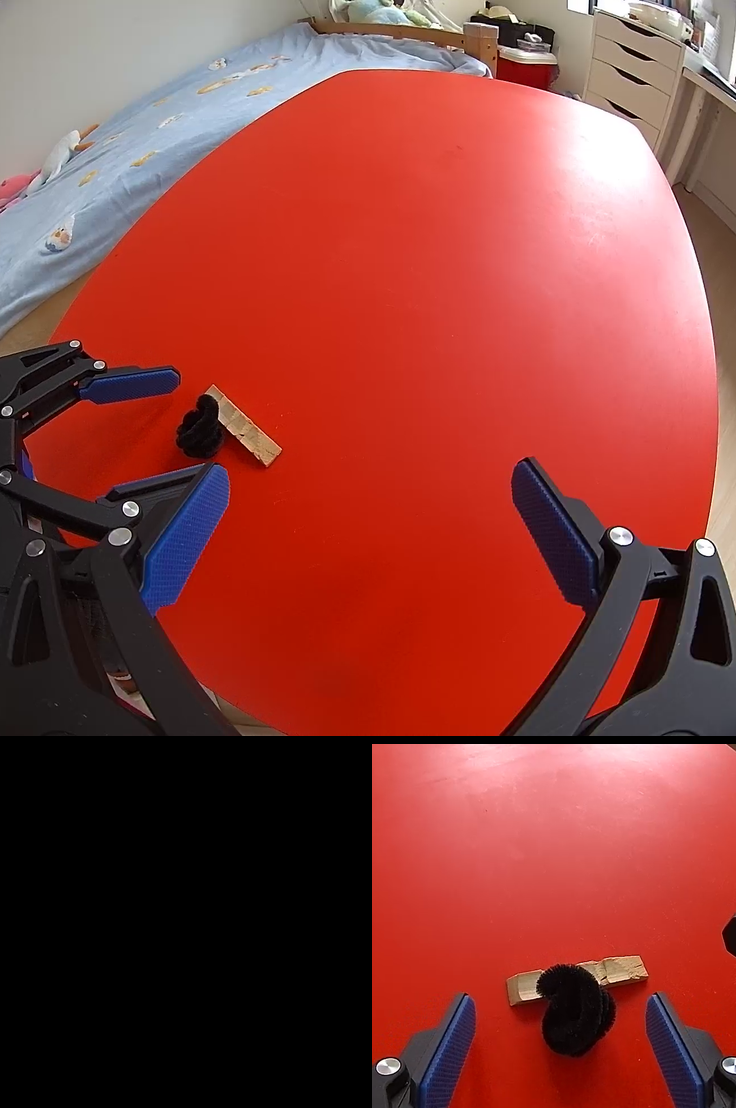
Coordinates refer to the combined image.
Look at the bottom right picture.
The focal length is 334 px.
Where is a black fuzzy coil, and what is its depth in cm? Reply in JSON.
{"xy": [576, 1016], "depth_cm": 11.4}
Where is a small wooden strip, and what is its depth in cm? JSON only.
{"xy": [619, 970], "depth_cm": 14.0}
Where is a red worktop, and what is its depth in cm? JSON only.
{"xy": [448, 811], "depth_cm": 19.1}
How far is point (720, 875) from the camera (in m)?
0.184
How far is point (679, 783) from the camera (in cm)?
23.4
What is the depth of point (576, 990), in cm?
11.7
